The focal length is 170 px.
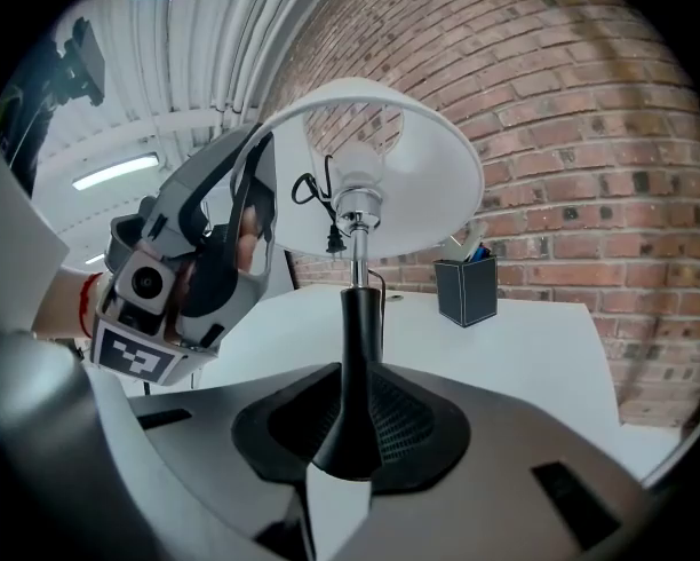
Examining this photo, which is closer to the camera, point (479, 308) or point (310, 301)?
point (479, 308)

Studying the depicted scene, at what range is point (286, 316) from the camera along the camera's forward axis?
594 millimetres

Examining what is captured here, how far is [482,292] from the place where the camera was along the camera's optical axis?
26.6 cm

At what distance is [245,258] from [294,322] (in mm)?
471

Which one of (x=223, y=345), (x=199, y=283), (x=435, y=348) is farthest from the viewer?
(x=223, y=345)

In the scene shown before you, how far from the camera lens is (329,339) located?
0.370 m

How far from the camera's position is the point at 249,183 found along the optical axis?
3.57 inches

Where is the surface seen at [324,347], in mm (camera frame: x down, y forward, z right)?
(139, 343, -53)

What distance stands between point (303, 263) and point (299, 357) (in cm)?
97.1

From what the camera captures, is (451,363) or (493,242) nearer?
(451,363)

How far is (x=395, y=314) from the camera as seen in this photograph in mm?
418

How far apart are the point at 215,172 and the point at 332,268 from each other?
0.861 m

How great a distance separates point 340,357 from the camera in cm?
29.7

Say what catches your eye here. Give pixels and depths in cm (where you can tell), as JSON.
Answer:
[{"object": "dark pen holder", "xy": [467, 289], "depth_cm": 26.3}, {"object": "bulb", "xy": [355, 159]}, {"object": "brick wall", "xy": [577, 159]}, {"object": "white table", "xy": [520, 342]}, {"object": "black cord", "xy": [325, 199]}]

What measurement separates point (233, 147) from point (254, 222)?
50mm

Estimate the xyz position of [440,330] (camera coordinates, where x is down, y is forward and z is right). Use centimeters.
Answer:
(9.4, 29.8, 17.2)

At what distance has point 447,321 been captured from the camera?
321mm

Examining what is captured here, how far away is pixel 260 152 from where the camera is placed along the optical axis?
0.293 ft
